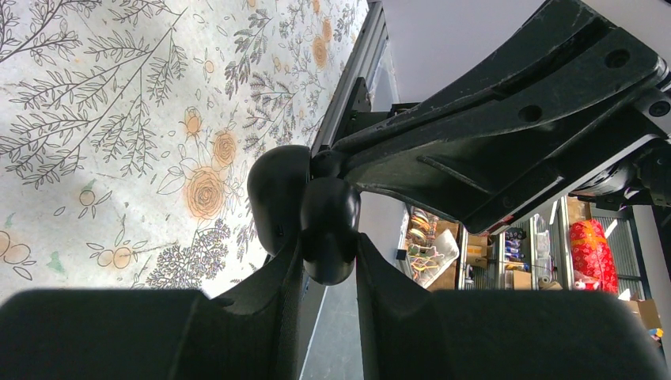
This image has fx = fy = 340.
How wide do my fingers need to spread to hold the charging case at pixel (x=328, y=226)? around 0.9in
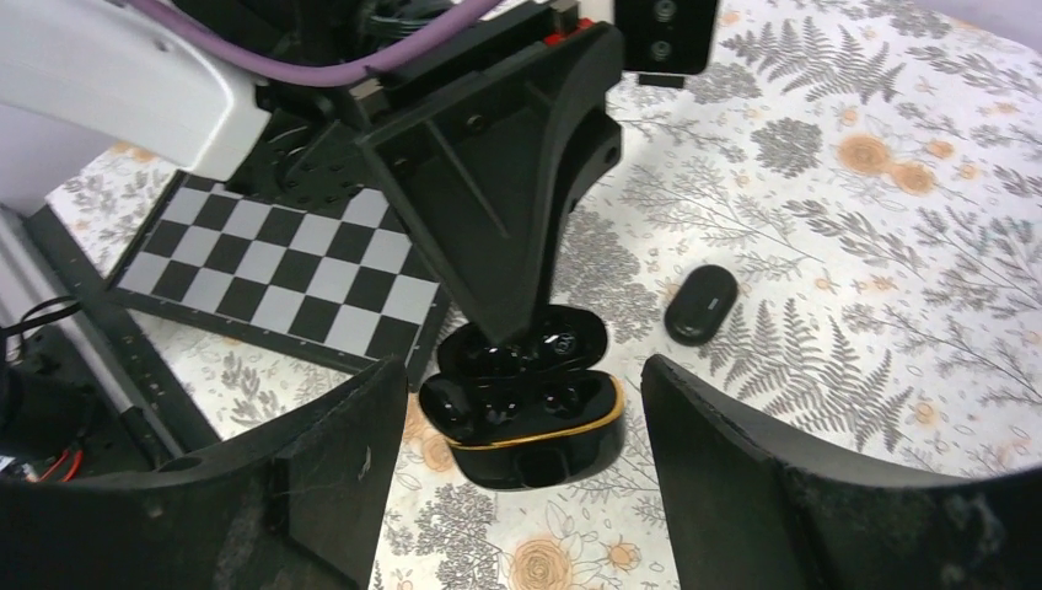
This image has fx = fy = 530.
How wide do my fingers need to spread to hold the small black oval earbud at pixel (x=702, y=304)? around 1.5in
